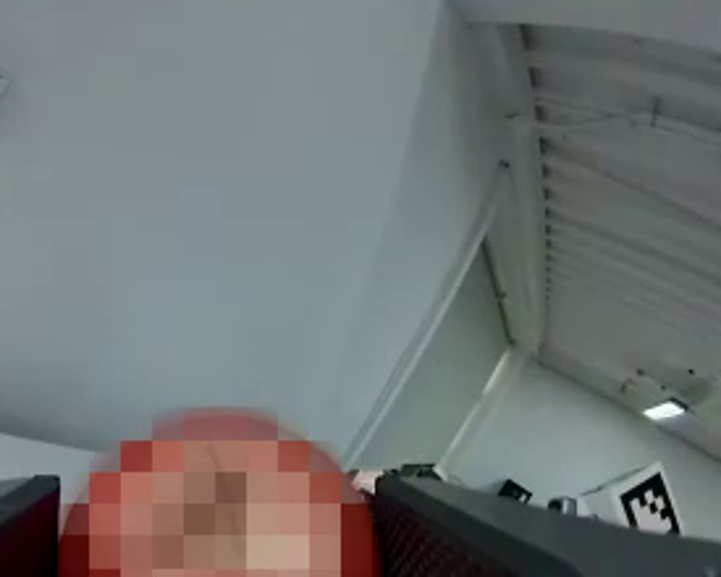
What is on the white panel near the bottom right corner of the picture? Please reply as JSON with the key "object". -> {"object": "black and white square marker"}
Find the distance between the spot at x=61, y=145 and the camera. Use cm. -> Around 47.3 centimetres.
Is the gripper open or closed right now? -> It's open.
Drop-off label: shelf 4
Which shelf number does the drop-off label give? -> Shelf 4
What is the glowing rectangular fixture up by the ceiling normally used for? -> It is used to light up the room.
